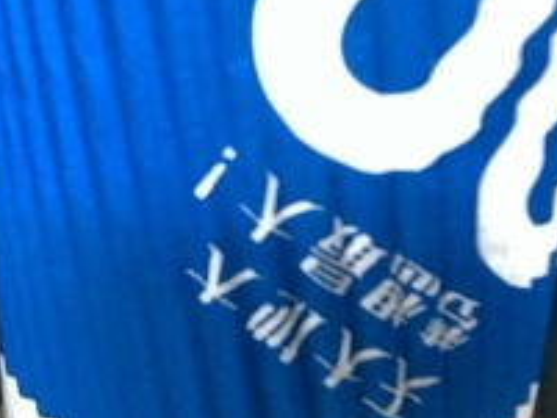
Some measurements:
Seen from the camera, the surface at (264, 314) lies at a depth of 2 inches.
Looking through the camera, the surface at (175, 244) is about 2 inches away.
Measured from the camera, the surface at (206, 244) is 2 inches away.
The camera sees the surface at (223, 250) at a depth of 2 inches.
From the viewpoint of this photo, the surface at (95, 375) is 2 inches away.
The distance between the lens and the surface at (145, 173) is 2 inches.
Relative to the camera, the surface at (250, 325) sits at a depth of 2 inches.
